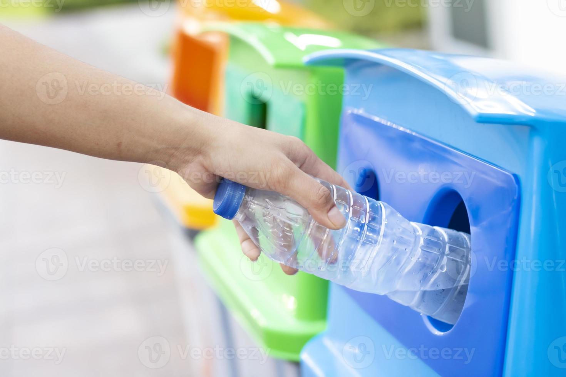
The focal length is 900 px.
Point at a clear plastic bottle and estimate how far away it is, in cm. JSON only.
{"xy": [359, 247], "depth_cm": 73.9}
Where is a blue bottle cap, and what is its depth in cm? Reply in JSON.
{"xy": [228, 198], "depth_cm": 66.0}
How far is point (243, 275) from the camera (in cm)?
91.3
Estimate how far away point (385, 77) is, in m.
0.698
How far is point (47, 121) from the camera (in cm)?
65.7
